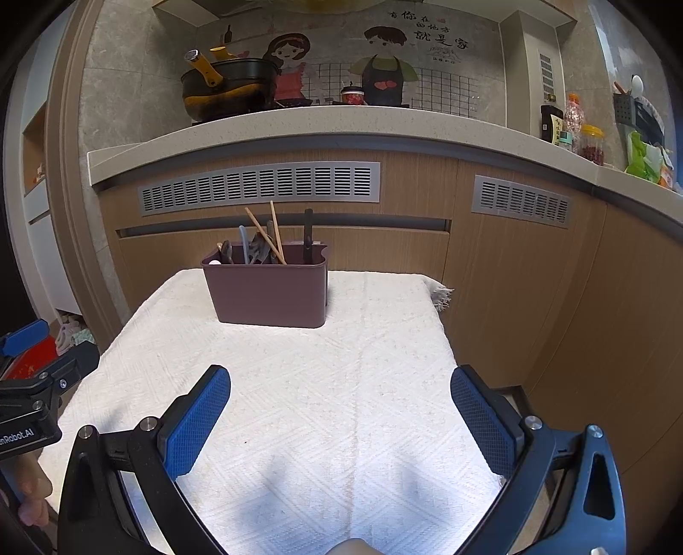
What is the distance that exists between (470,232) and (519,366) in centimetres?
51.7

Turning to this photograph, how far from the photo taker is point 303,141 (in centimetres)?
43.7

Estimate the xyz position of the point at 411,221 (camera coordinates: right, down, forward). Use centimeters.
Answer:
(14.5, -13.9, 50.9)

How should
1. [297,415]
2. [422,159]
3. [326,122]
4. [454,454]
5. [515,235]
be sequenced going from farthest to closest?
[515,235]
[422,159]
[326,122]
[297,415]
[454,454]

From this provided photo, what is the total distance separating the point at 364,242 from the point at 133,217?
615 mm

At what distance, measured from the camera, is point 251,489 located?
0.177m

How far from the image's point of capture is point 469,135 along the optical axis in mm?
381

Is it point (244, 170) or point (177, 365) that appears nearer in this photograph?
point (177, 365)

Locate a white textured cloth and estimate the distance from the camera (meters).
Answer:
(320, 384), 0.296 meters

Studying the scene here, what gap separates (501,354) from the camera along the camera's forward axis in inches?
26.00

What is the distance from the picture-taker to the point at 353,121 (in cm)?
39.4

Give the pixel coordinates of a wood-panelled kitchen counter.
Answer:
(299,124)

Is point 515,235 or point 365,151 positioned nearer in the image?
point 365,151

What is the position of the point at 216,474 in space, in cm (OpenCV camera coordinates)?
(-11.9, 17.7, 18.5)

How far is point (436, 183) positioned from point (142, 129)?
0.972 meters

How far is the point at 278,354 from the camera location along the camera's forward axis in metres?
0.342

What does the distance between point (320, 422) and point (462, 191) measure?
1.556ft

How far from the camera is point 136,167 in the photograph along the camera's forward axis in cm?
44.0

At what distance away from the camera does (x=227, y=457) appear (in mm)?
205
